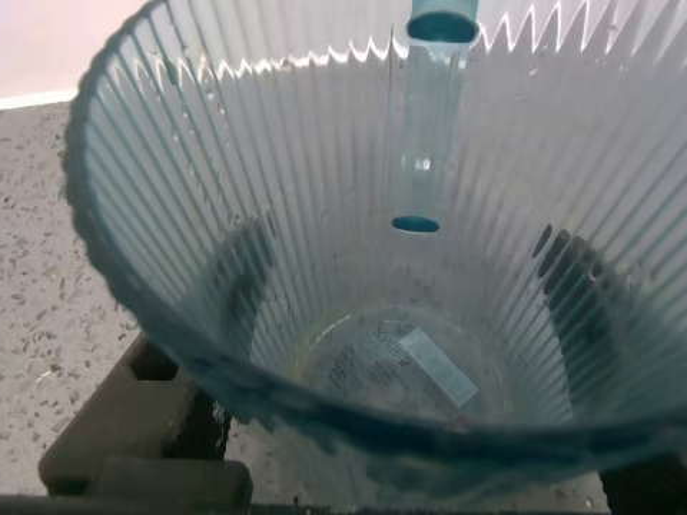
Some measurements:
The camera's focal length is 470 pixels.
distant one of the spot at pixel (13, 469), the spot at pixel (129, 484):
The spot at pixel (13, 469)
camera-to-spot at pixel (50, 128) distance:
21.6 centimeters
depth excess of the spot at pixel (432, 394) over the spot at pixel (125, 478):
7.8 centimeters
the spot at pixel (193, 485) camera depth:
6.2 centimeters
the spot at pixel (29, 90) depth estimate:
22.3 centimeters
